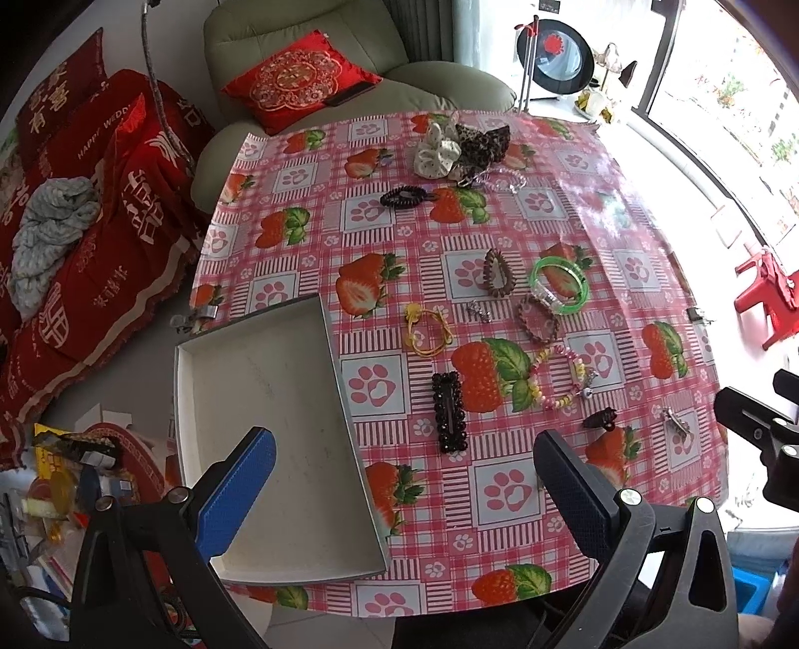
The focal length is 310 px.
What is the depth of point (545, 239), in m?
0.370
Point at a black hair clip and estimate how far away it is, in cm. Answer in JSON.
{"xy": [450, 418], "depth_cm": 29.4}
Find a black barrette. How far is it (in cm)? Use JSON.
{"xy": [406, 196], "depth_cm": 40.1}
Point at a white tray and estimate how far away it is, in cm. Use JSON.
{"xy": [267, 370], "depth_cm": 32.7}
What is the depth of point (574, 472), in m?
0.079
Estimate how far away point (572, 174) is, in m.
0.421
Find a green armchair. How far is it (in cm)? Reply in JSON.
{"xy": [467, 89], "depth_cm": 66.3}
